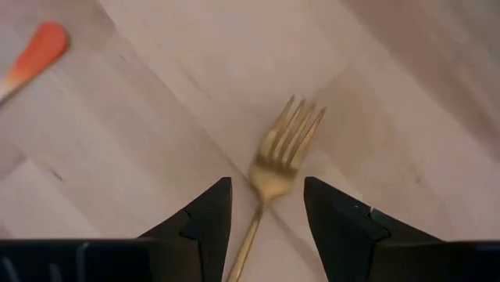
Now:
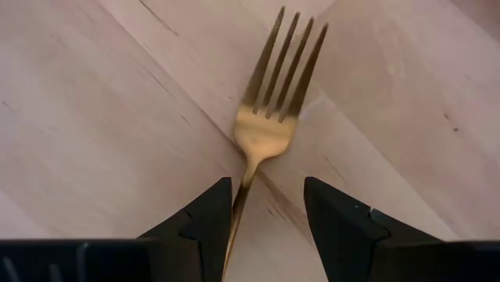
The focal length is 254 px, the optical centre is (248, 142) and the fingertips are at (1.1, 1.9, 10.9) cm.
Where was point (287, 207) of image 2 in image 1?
[289, 235]
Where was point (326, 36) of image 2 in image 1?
[325, 114]
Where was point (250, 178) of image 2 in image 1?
[261, 210]
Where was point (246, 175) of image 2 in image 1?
[258, 208]
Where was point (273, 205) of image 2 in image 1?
[279, 233]
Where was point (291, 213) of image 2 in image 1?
[294, 241]
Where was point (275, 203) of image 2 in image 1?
[281, 232]
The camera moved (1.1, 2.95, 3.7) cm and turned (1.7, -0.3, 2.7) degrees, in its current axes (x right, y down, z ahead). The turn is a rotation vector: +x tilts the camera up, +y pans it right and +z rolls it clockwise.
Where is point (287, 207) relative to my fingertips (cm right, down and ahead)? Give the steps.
In image 1: (289, 235)
Lens distortion: small
Without the rotation = (289, 235) rotated by (-1.7, 0.3, -2.7) degrees = (295, 242)
Disparity in y = 242 - 207 = 35 px
Pixels from centre = 242 - 142 = 100 px
Depth = (focal length * move down - pixels from centre * move ahead) / disparity = (254 * 2.95 - 100 * 3.7) / 35 = (749.3 - 370) / 35 = 379.3 / 35 = 10.8 cm
Right of the camera = (x - centre x) * depth / focal length = (287 - 248) * 10.8 / 254 = 1.7 cm
Down from the camera = (y - centre y) * depth / focal length = (207 - 142) * 10.8 / 254 = 2.8 cm
Offset = (right, down, depth) - fingertips = (1.7, 2.8, 10.8) - (1.1, 1.9, 10.9) = (0.6, 0.9, -0.1) cm
Is that point where the fingertips would close? yes
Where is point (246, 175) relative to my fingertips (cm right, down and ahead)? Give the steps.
In image 1: (258, 208)
Lens distortion: small
Without the rotation = (258, 208) rotated by (-1.7, 0.3, -2.7) degrees = (263, 216)
Disparity in y = 216 - 175 = 41 px
Pixels from centre = 216 - 142 = 74 px
Depth = (focal length * move down - pixels from centre * move ahead) / disparity = (254 * 2.95 - 74 * 3.7) / 41 = (749.3 - 273.8) / 41 = 475.5 / 41 = 11.6 cm
Right of the camera = (x - centre x) * depth / focal length = (246 - 248) * 11.6 / 254 = -0.1 cm
Down from the camera = (y - centre y) * depth / focal length = (175 - 142) * 11.6 / 254 = 1.5 cm
Offset = (right, down, depth) - fingertips = (-0.1, 1.5, 11.6) - (1.1, 1.9, 10.9) = (-1.2, -0.4, 0.7) cm
Is that point where the fingertips would close? maybe
